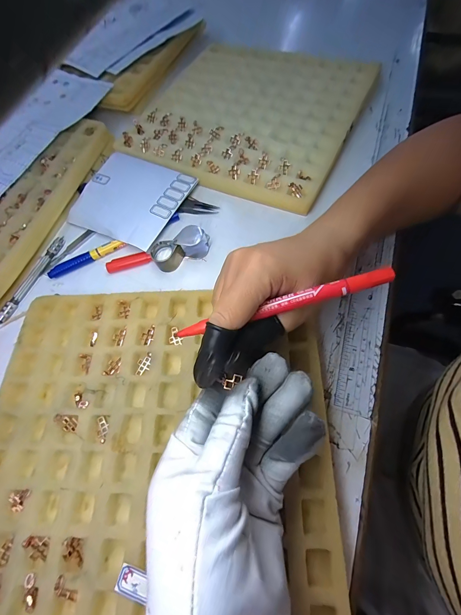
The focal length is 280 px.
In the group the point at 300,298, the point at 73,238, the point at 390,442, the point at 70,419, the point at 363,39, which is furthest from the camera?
the point at 363,39

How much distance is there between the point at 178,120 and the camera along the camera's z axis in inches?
14.32

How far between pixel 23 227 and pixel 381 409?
1.675 ft

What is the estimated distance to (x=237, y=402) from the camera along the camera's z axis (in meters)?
0.157

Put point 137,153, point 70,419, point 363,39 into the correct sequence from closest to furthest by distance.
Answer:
1. point 70,419
2. point 137,153
3. point 363,39

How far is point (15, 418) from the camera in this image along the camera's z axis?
0.227 m

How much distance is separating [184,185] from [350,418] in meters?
0.284

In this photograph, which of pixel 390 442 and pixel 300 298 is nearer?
pixel 300 298

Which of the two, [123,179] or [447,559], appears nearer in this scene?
[447,559]

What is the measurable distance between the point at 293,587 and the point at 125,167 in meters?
0.409

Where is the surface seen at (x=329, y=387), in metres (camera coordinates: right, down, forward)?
(0.079, 0.064, 0.225)

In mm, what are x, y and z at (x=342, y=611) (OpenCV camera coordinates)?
(63, 171, 159)

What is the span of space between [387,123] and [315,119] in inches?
3.40

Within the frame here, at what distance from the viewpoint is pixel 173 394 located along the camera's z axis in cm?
22.9

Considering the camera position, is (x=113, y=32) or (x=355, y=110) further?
(x=113, y=32)

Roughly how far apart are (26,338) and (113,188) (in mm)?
188

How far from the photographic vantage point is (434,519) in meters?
0.192

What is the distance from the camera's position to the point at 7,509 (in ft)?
0.655

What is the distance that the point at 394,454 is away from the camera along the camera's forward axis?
0.376 m

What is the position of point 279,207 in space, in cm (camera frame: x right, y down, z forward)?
(5.3, -10.7, 30.4)

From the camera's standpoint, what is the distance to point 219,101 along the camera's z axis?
1.257 feet

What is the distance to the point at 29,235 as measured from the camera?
0.963 ft

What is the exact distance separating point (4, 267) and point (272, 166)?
295mm
